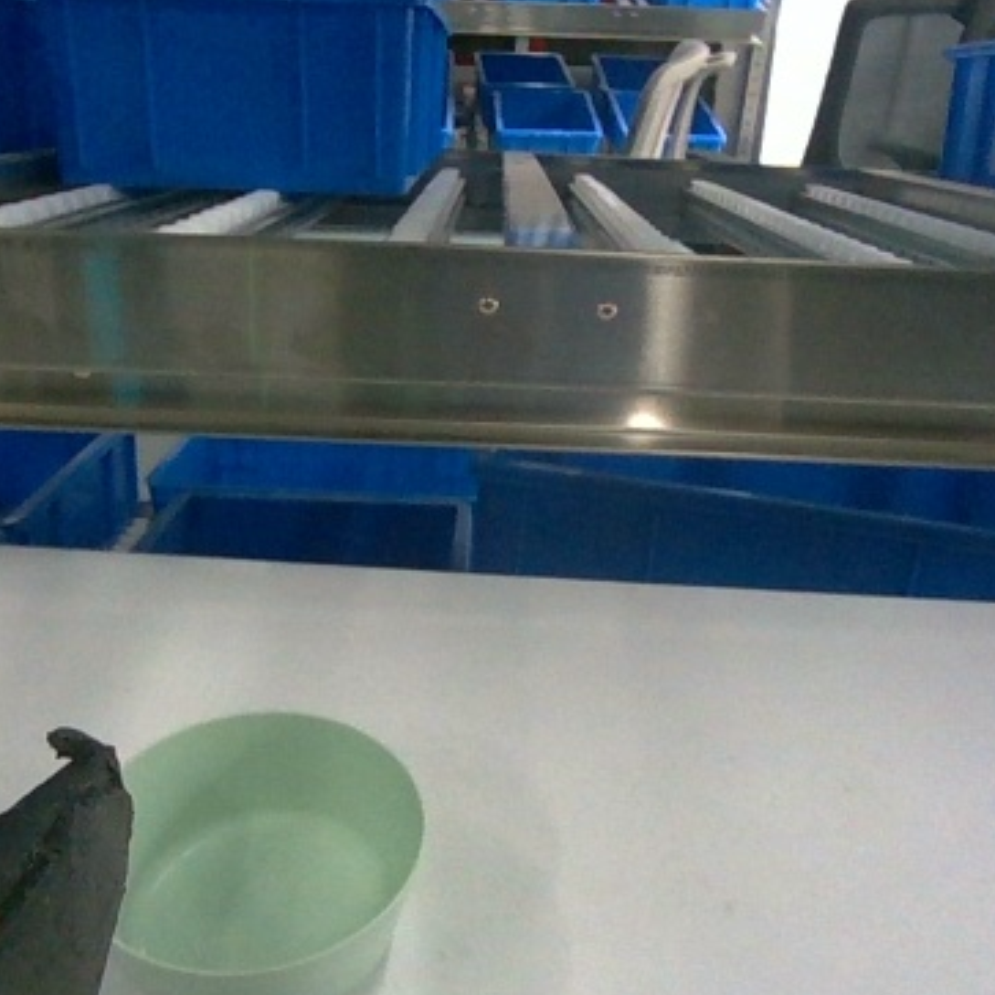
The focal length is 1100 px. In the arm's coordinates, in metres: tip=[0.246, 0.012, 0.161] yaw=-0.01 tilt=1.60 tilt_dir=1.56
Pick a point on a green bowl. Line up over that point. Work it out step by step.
Green bowl: pixel (264, 864)
Where the gripper would land: below the image
Offset right in the image ~ -0.093 m
Offset up in the image ~ 0.231 m
Image right, in the arm's axes = (cos(yaw), sin(yaw)) = (cos(-0.01), sin(-0.01)) = (1.000, -0.010)
Image up, in the arm's axes = (-sin(yaw), cos(yaw)) = (0.010, 1.000)
Move = offset right * image right + offset up * image up = -0.093 * (1.000, -0.010) + 0.231 * (0.010, 1.000) = (-0.091, 0.232) m
Goal = tip + move = (0.246, 0.012) + (-0.091, 0.232) = (0.155, 0.244) m
Distance to move = sqrt((-0.091)**2 + 0.232**2) = 0.249 m
Already lined up (within 0.02 m)? 0.249 >= 0.02, so no
